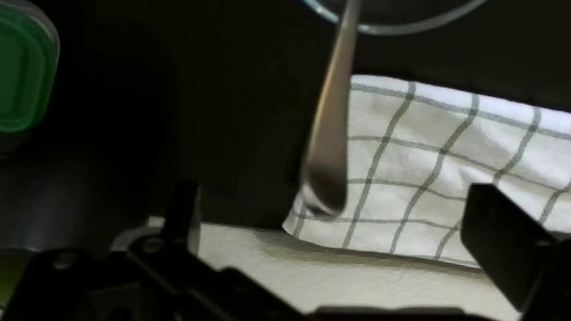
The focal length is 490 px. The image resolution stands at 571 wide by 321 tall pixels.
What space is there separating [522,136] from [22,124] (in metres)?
0.302

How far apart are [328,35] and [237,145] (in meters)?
0.107

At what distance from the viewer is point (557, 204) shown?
0.342m

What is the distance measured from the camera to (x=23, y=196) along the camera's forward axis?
270 millimetres

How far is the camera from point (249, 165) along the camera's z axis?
1.185 feet

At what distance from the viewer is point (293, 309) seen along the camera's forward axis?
0.089 metres

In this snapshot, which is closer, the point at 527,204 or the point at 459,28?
the point at 459,28

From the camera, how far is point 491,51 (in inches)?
11.29

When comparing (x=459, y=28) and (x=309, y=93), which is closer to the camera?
(x=459, y=28)

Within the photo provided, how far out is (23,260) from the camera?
257 millimetres

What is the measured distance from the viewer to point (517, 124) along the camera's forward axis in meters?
0.310

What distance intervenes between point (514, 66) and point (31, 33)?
26.5 centimetres

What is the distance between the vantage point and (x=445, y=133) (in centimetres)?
31.7

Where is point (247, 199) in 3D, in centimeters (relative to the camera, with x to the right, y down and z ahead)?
(-3.1, 3.1, 39.1)

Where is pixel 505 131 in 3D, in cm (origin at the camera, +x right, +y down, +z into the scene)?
(13.2, -1.8, 31.1)

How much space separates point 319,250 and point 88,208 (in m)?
0.209

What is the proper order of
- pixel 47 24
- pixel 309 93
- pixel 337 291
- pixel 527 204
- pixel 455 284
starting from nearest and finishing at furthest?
1. pixel 47 24
2. pixel 309 93
3. pixel 527 204
4. pixel 337 291
5. pixel 455 284
